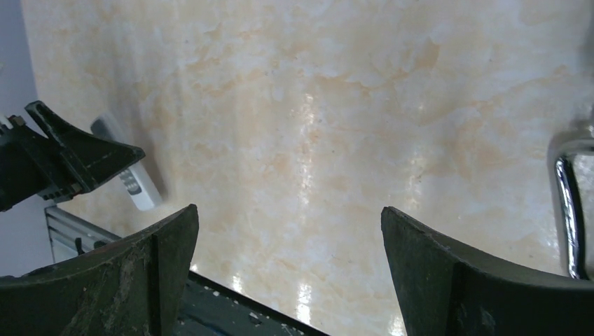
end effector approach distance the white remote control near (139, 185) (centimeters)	15
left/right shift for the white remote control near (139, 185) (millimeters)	198 left
